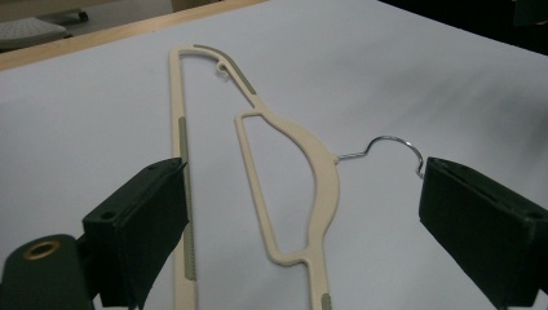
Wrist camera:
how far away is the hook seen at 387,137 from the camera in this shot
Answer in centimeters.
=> Approximately 26.3 cm.
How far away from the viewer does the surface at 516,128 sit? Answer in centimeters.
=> Approximately 28.2 cm.
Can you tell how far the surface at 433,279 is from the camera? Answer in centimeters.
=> Approximately 17.5 cm.
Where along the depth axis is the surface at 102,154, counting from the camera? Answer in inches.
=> Approximately 9.1 in.
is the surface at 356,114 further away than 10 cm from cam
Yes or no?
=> Yes.
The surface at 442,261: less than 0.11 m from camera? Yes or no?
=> No.
